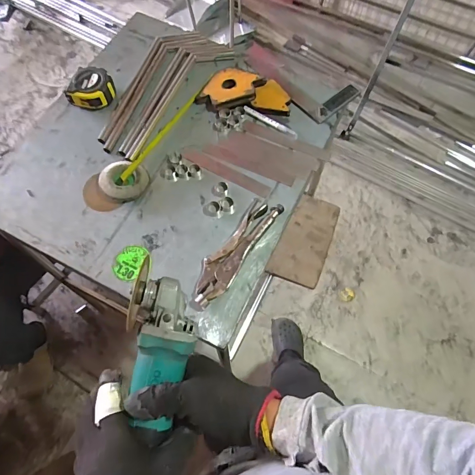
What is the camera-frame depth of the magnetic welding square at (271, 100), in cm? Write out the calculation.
Edge pixels: (252, 101), (290, 101)
Real span across the view ≈ 8.2 cm
Span in pixels = 290 - 252 = 38 px
Focal length ≈ 360 px
Depth = focal length * real span / span in pixels = 360 * 8.2 / 38 = 77.7 cm
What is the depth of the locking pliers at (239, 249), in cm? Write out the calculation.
Edge pixels: (267, 203), (193, 306)
Real span across the view ≈ 21.8 cm
Span in pixels = sqrt((267 - 193)^2 + (306 - 203)^2) = 127 px
Depth = focal length * real span / span in pixels = 360 * 21.8 / 127 = 61.8 cm
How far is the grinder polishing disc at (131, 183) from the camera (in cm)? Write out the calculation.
Edge pixels: (97, 181), (149, 181)
Real span across the view ≈ 9.7 cm
Span in pixels = 149 - 97 = 52 px
Depth = focal length * real span / span in pixels = 360 * 9.7 / 52 = 67.2 cm
